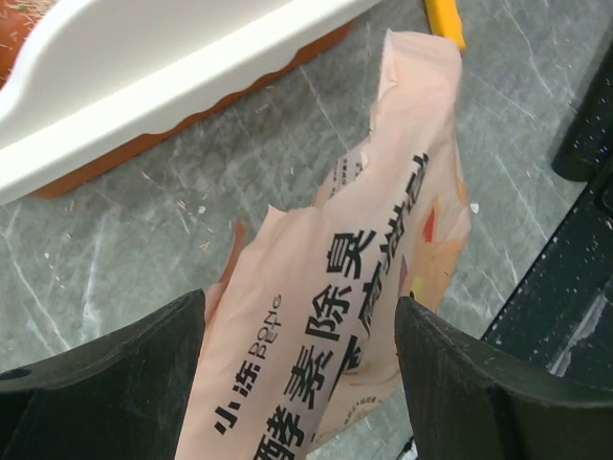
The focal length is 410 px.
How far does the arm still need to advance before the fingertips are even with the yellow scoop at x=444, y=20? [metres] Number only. 0.330
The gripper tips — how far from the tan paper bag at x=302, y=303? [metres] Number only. 0.035
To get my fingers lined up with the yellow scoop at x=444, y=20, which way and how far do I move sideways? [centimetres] 12.2 right
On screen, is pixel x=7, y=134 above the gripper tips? yes
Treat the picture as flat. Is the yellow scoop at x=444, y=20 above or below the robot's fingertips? above
